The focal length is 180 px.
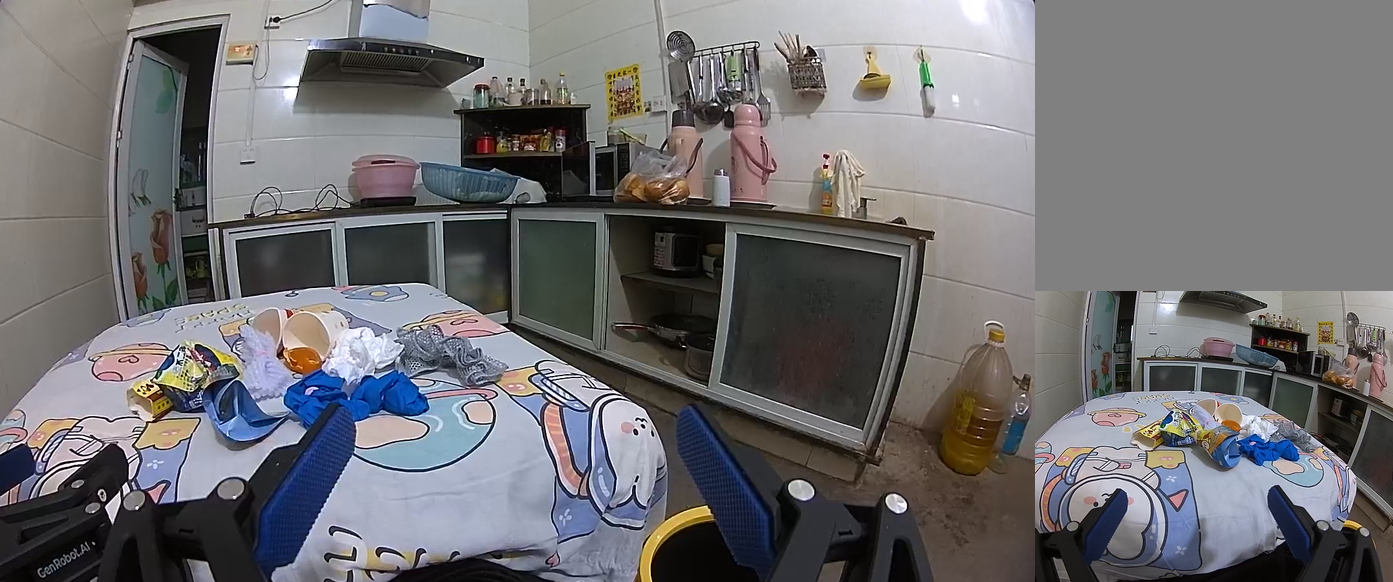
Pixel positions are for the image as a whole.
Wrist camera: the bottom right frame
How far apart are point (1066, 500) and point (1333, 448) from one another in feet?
5.902

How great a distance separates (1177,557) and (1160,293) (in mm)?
2389

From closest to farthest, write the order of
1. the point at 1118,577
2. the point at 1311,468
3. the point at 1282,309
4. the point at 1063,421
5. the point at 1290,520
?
1. the point at 1290,520
2. the point at 1118,577
3. the point at 1311,468
4. the point at 1063,421
5. the point at 1282,309

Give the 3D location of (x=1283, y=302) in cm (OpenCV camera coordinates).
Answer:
(117.0, -211.4, 198.8)

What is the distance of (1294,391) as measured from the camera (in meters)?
1.572

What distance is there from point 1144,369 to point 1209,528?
1490 mm

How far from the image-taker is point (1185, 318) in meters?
1.771

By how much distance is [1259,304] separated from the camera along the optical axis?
152.0 cm

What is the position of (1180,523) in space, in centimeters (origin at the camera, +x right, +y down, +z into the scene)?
(-4.0, 11.0, 19.7)

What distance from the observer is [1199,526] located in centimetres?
19.9

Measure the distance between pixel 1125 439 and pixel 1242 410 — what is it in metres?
0.464

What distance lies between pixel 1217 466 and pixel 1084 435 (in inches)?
12.36

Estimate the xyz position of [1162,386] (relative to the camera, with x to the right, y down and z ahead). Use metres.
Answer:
(-0.477, -0.469, 1.523)

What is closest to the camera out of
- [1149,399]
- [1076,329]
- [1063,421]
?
[1063,421]

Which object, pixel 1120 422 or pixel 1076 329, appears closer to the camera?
pixel 1120 422

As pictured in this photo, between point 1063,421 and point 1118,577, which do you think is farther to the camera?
point 1063,421

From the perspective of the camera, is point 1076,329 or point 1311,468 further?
point 1076,329

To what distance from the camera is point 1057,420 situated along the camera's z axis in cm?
111.0

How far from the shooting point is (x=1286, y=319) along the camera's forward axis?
2.065 metres

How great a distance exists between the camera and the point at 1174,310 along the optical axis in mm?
1676

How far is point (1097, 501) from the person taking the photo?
18.3cm

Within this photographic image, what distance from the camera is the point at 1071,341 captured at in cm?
117.6

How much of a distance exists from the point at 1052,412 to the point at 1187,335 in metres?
1.722
